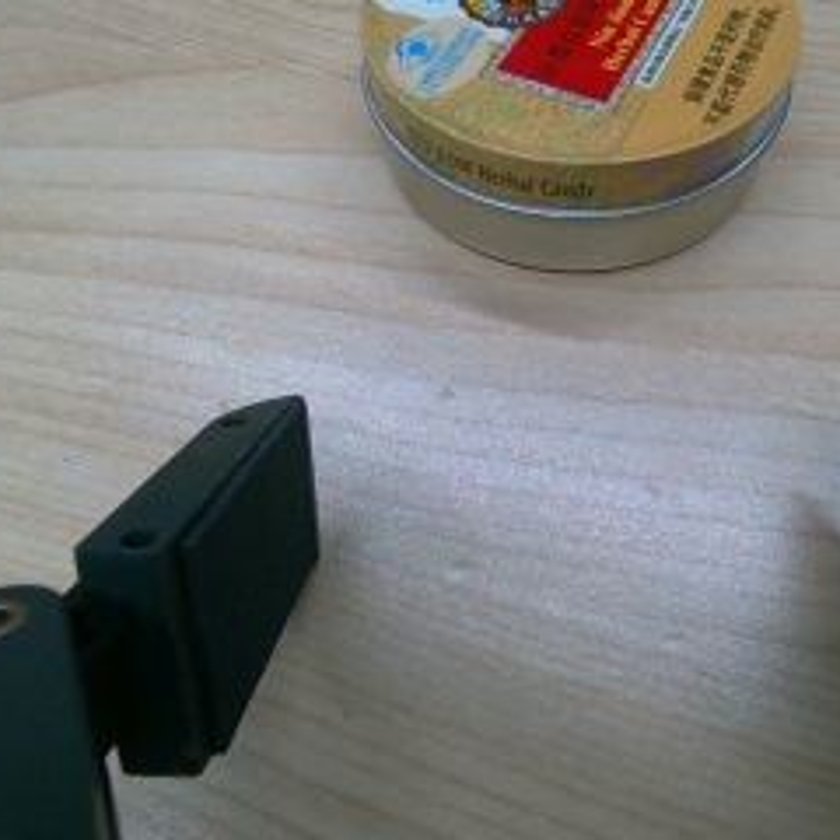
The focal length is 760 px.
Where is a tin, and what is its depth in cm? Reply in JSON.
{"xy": [579, 120], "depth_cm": 10.8}
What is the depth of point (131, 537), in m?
0.063
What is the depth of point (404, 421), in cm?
11.3
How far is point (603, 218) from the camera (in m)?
0.113
